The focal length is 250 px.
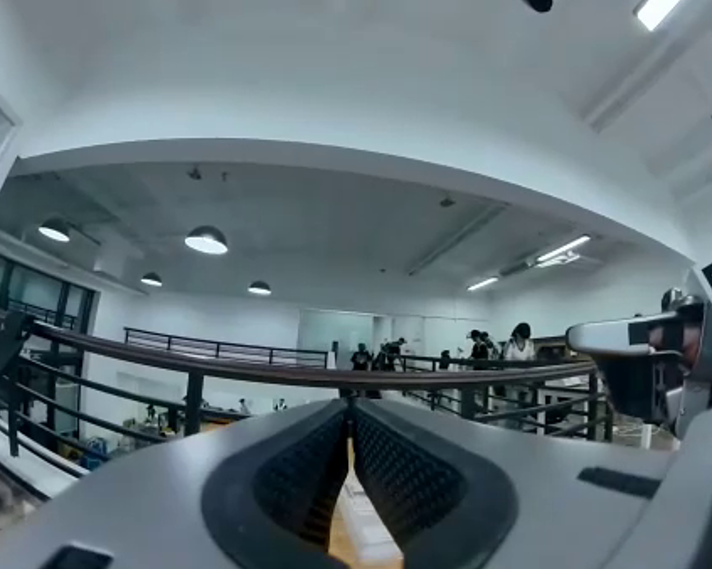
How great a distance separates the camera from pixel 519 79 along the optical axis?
1.79 meters

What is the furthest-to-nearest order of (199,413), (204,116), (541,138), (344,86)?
(541,138) > (344,86) > (204,116) > (199,413)

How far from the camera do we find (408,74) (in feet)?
5.04

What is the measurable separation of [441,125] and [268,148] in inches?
43.44

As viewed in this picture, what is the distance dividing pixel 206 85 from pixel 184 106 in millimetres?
242

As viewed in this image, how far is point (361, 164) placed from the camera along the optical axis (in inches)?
54.77

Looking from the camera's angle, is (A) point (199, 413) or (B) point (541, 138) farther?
(B) point (541, 138)

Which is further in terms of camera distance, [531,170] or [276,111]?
[531,170]

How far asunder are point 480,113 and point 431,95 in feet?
1.29

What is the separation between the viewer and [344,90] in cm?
140.3

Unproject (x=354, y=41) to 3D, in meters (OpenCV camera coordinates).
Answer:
(0.002, -1.938, 1.547)

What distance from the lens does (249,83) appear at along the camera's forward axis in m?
1.32

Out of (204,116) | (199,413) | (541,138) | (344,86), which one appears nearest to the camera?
(199,413)

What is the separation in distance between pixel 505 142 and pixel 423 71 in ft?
2.73

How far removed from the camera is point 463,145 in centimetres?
143.5

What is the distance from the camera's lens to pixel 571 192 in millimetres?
1541

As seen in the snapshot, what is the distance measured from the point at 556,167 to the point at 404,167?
130.6 centimetres

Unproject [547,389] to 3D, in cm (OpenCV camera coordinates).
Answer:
(171.9, 94.9, 189.2)

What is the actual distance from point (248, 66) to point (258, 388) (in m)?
5.83

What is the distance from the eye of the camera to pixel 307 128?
4.183 feet

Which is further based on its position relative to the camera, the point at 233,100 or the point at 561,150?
the point at 561,150

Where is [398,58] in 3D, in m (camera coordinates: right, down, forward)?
(0.342, -1.762, 1.567)

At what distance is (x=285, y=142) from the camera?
1236 millimetres
